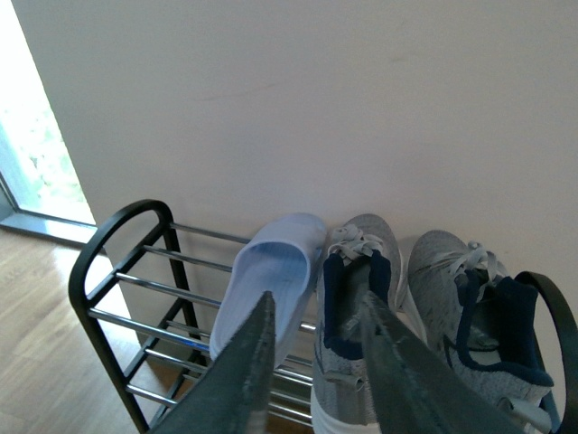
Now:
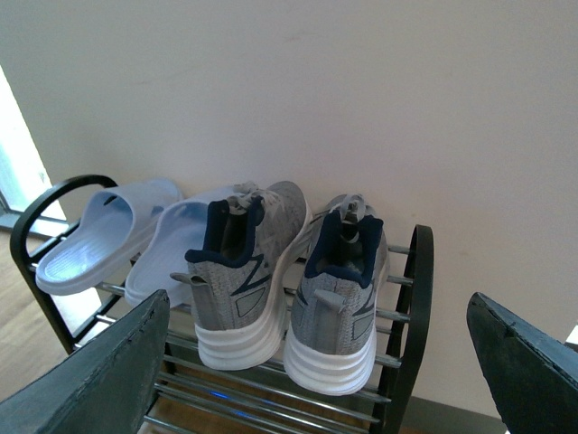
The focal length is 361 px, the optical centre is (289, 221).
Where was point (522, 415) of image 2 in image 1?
on the gripper
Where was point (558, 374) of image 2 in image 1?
on the gripper
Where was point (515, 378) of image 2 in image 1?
on the gripper
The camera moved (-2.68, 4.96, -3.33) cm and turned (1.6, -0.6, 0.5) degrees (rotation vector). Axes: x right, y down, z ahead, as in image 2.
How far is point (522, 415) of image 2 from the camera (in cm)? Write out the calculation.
In image 1: it moves with the camera, so can't triangulate
Depth by eye ≈ 7.8 cm
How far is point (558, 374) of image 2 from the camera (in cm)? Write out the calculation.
In image 1: it moves with the camera, so can't triangulate
Depth by eye ≈ 6.8 cm
